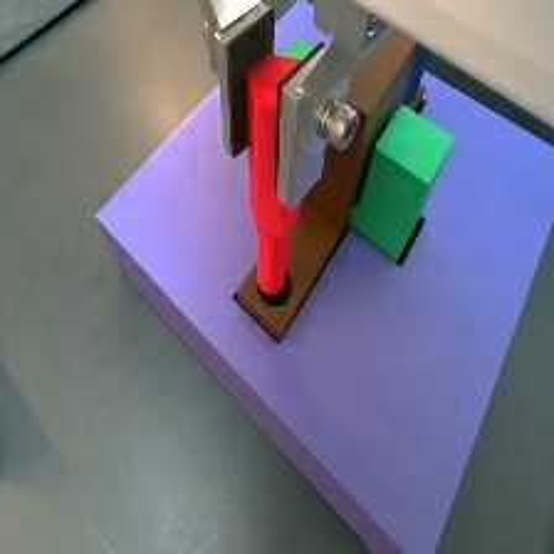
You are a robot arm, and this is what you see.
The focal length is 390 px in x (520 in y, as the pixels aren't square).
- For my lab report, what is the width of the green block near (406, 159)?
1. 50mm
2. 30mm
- 2
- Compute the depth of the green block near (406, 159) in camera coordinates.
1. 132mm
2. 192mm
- 2
